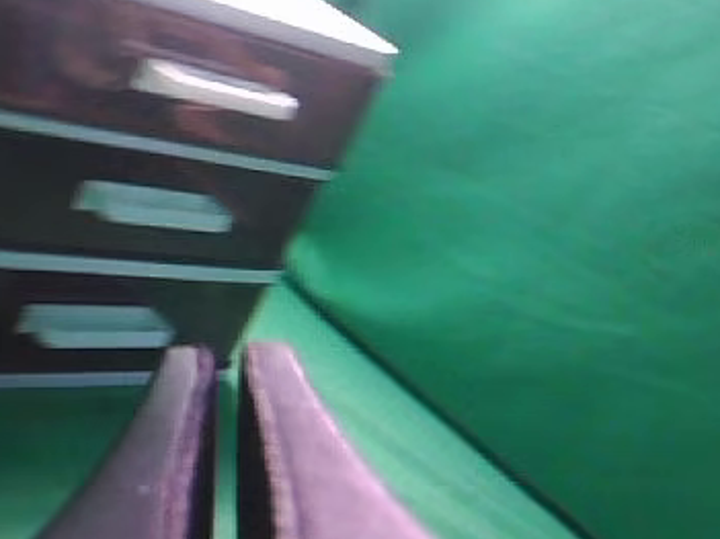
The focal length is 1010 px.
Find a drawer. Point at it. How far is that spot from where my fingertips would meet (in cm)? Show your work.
Where the fingertips would meet: at (234, 422), depth: about 12.0 cm
Drawer: at (52, 52), depth: about 56.7 cm
Forward = object depth - fingertip depth = 56.7 - 12.0 = 44.7 cm
Right of the fingertips: about -9.4 cm
Down from the fingertips: about -9.1 cm
Total distance = sqrt(forward^2 + right^2 + down^2) = sqrt(44.7^2 + (-9.4)^2 + (-9.1)^2) = 46.6 cm
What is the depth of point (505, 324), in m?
0.855
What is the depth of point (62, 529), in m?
0.080
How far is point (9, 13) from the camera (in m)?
0.542
